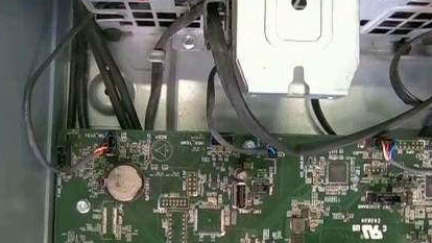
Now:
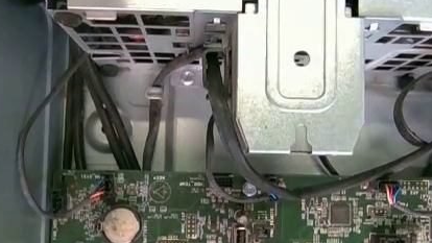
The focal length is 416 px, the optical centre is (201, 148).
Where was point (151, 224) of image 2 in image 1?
[153, 182]
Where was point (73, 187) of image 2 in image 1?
[77, 145]
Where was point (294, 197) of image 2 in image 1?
[293, 152]
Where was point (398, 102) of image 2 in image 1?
[393, 62]
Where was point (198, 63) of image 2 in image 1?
[199, 23]
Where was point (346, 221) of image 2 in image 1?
[344, 179]
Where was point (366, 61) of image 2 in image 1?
[363, 18]
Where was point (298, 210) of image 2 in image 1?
[297, 168]
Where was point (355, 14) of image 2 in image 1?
out of view
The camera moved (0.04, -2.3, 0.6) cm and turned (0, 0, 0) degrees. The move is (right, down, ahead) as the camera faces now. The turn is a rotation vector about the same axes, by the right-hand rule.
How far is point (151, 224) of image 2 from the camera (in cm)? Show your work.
Match in image 1: (153, 182)
Lens distortion: small
Corrected for the turn = (153, 182) rotated by (0, 0, 0) degrees = (153, 182)
Parallax in y = 182 - 224 = -42 px
Pixels from centre = 182 - 148 = 34 px
Depth = (focal length * move down - pixels from centre * move ahead) / parallax = (416 * (-2.3) - 34 * 0.6) / (-42) = (-956.8 - 20.4) / (-42) = -977.2 / (-42) = 23.3 cm
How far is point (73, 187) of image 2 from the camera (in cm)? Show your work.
Match in image 1: (77, 145)
Lens distortion: small
Corrected for the turn = (77, 145) rotated by (0, 0, 0) degrees = (77, 145)
Parallax in y = 145 - 187 = -42 px
Pixels from centre = 145 - 148 = -3 px
Depth = (focal length * move down - pixels from centre * move ahead) / parallax = (416 * (-2.3) - (-3) * 0.6) / (-42) = (-956.8 - (-1.8)) / (-42) = -955 / (-42) = 22.7 cm
